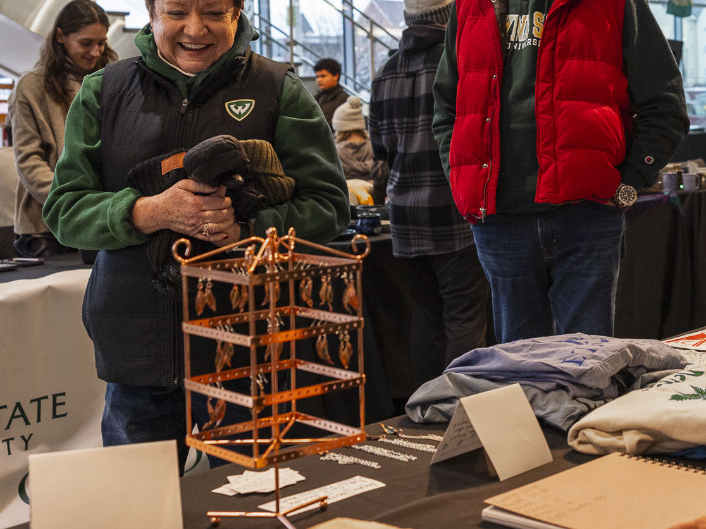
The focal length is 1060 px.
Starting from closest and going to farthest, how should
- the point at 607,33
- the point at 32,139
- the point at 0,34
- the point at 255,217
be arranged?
the point at 255,217 < the point at 607,33 < the point at 32,139 < the point at 0,34

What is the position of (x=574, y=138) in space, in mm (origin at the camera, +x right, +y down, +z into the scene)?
(466, -264, 2199)

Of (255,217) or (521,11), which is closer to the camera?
(255,217)

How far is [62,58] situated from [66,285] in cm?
82

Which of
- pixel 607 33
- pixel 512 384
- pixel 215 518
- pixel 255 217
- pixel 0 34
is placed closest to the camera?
pixel 215 518

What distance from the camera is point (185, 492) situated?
120cm

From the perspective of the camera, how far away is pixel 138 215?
62.2 inches

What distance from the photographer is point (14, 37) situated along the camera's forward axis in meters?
6.64

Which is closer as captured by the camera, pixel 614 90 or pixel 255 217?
pixel 255 217

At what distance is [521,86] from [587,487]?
134 centimetres

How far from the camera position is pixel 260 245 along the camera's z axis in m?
1.18

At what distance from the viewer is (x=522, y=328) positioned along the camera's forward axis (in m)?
2.31

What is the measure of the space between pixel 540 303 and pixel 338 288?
0.92 meters

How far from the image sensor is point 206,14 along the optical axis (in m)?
1.58

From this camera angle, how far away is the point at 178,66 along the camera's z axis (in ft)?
5.40

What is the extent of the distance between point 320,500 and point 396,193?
223 cm

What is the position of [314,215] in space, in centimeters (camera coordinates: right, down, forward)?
(-6, -8, 164)

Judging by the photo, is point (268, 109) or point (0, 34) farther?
point (0, 34)

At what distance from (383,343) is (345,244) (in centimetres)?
46

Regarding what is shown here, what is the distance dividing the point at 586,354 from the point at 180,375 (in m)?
0.61

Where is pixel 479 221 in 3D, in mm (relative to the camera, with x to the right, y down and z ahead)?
(282, -95, 2350)

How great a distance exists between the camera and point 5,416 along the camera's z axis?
266 centimetres

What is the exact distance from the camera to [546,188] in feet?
7.24
